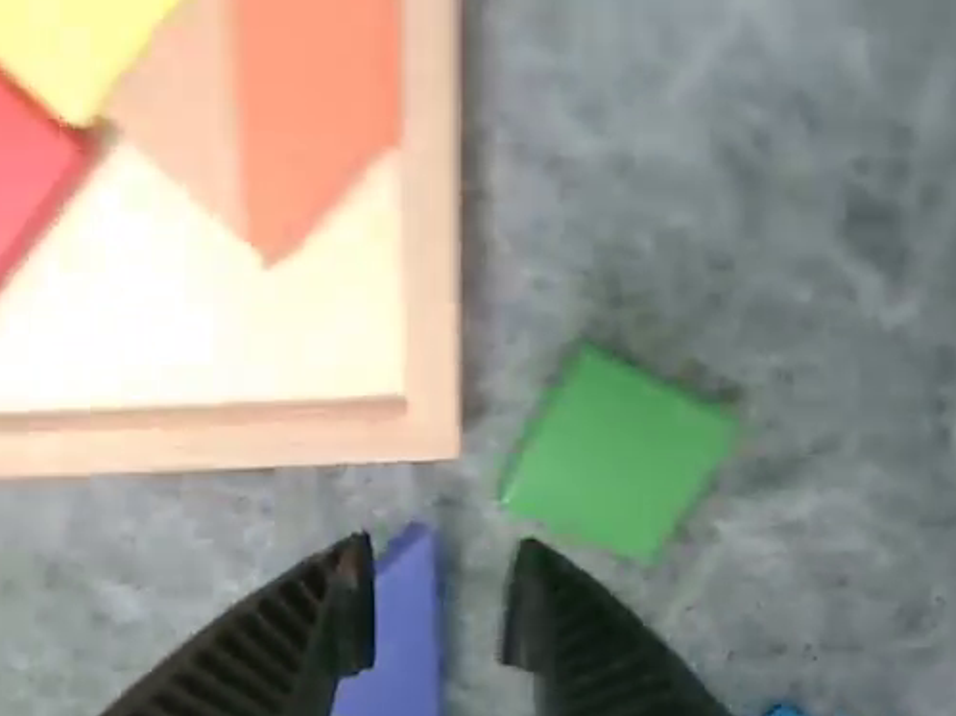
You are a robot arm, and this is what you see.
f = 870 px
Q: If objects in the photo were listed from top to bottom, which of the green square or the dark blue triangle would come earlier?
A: the green square
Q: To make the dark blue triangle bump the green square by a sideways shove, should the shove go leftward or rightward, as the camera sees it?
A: rightward
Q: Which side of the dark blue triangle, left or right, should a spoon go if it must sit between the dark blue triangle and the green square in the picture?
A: right
